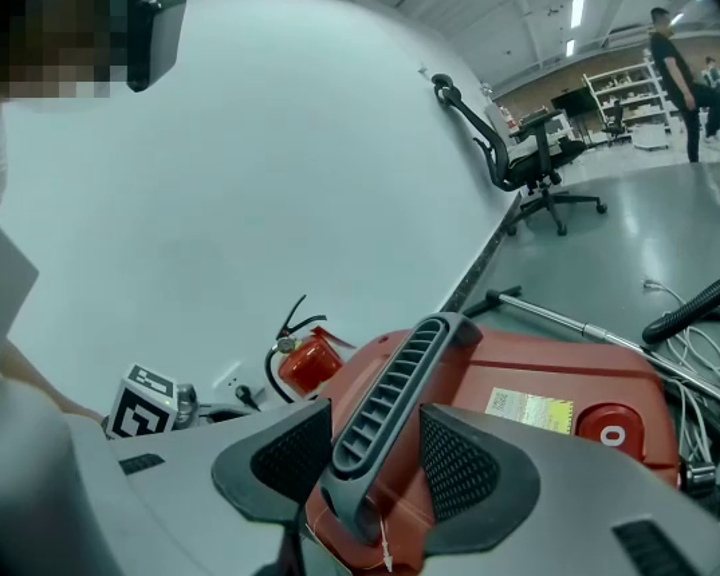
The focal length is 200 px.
The 3D distance between the red vacuum cleaner near 547,375 and the spot at 451,152 comes to 128.8 cm.
As for the spot at 248,228 and the red vacuum cleaner near 547,375, the farther away is the spot at 248,228.
The distance from the camera to the spot at 524,410 is 7.4 cm.
For the spot at 424,154 versus the spot at 341,295, closer to the camera is the spot at 341,295.
Of the spot at 247,324 and the spot at 437,142, the camera is closer to the spot at 247,324.
Straight-line distance, the spot at 341,295 to the spot at 247,324: 25.8 cm.
The distance between the lens and the spot at 451,152 is 97.4 cm.
